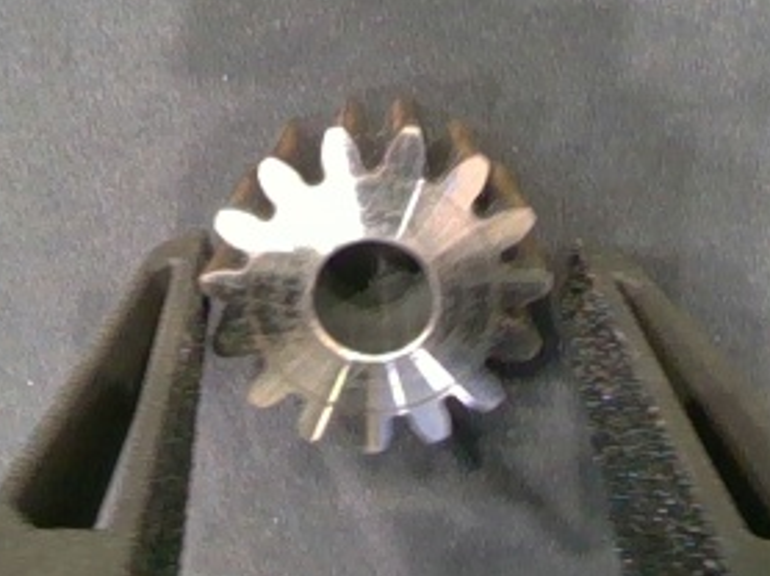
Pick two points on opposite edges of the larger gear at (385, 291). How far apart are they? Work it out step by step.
Real size ≈ 4.4 cm
Opposite edges: (321, 141), (447, 437)
Apparent size = √((447 - 321)² + (437 - 141)²) = 322 px
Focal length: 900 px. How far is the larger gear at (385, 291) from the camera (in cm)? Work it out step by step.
Distance = focal length · real size / apparent size = 900 · 4.4 / 322 = 12.3 cm
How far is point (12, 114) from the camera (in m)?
0.133
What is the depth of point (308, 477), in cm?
15.1
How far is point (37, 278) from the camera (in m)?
0.141
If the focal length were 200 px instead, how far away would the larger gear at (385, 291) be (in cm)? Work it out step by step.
Distance = focal length · real size / apparent size = 200 · 4.4 / 322 = 2.7 cm
